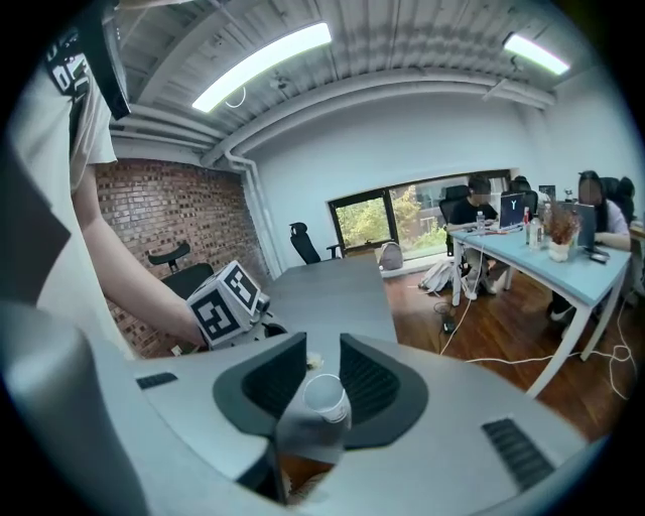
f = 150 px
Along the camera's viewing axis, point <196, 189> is 5.2 ft out.
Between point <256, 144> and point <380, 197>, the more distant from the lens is point <380, 197>.
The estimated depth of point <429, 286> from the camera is 5.3 ft.
